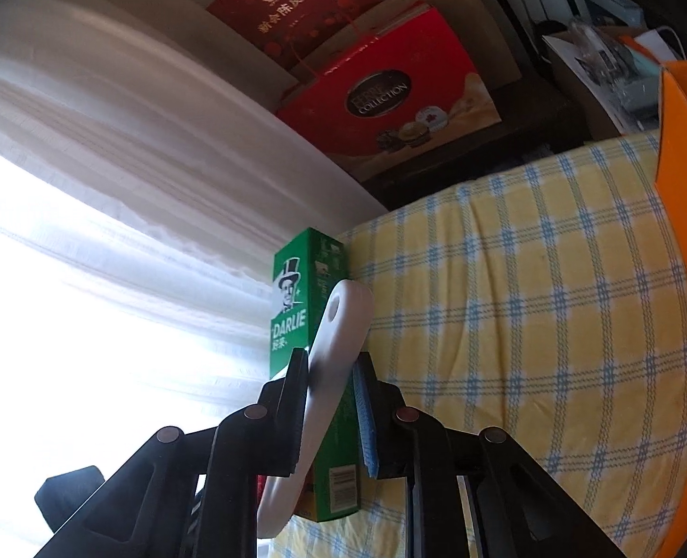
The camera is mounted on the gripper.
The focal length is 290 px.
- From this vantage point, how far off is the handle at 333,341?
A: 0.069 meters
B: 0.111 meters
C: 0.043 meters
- B: 0.111 meters
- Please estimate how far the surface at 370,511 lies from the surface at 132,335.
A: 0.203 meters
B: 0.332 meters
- B: 0.332 meters
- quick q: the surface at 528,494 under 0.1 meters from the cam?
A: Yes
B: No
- A: Yes
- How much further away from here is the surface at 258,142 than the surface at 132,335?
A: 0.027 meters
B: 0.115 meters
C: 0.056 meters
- C: 0.056 meters
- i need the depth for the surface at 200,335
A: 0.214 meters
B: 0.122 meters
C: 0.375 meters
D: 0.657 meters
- C: 0.375 meters
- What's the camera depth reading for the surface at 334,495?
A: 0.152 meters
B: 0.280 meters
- A: 0.152 meters
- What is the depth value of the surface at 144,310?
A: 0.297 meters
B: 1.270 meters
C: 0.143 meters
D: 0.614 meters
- A: 0.297 meters
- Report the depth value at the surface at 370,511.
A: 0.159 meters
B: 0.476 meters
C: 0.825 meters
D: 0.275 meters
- A: 0.159 meters
